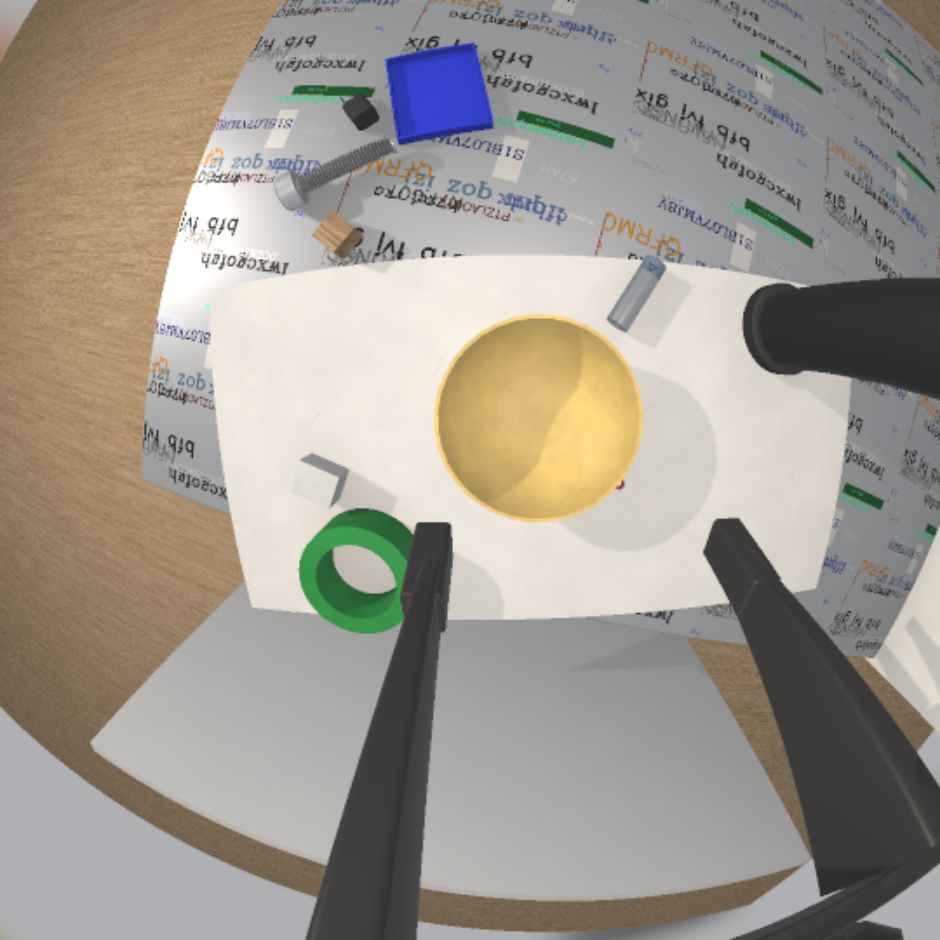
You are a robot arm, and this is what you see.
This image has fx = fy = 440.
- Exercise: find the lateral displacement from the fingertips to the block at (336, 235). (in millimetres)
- For the block at (336, 235): 158 millimetres left.
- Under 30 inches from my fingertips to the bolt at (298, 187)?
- Yes
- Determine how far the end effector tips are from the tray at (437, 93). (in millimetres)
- I'd put it at 419 millimetres.
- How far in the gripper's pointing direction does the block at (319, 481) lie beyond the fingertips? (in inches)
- About 8.3 inches along the axis.
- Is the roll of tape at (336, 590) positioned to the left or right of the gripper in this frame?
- Left.
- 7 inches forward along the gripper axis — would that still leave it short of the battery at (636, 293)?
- Yes
